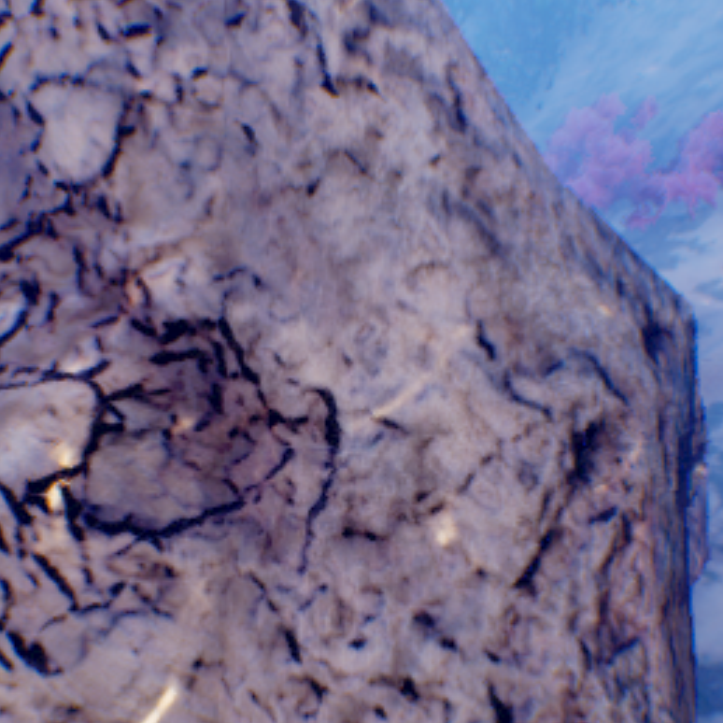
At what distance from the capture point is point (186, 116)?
314cm

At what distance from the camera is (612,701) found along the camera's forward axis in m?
3.03

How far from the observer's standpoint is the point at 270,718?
302cm

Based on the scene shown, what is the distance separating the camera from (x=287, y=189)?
314 centimetres

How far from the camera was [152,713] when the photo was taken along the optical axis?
296 centimetres

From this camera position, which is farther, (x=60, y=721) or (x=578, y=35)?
(x=578, y=35)

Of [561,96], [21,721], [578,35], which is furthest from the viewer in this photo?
[578,35]

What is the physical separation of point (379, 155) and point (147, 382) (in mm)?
1114

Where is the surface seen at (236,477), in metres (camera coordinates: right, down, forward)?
(-0.45, 0.43, 3.15)

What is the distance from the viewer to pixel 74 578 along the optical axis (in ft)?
9.61

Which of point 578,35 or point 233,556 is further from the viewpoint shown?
point 578,35

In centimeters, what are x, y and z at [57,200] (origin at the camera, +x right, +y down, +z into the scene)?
(-111, -57, 331)

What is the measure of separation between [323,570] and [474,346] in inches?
36.6

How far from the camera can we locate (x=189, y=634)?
121 inches

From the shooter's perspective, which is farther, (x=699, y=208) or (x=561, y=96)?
(x=561, y=96)

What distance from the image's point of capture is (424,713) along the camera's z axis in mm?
2887

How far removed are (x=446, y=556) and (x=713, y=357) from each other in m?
5.82

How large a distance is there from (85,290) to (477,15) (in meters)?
17.7

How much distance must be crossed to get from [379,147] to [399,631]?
165 centimetres

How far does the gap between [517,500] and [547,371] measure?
1.57ft

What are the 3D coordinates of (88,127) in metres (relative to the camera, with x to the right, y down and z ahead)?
(-0.95, -0.79, 3.18)

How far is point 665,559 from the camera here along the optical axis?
342cm

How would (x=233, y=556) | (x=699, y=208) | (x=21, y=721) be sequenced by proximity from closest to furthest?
(x=21, y=721) → (x=233, y=556) → (x=699, y=208)
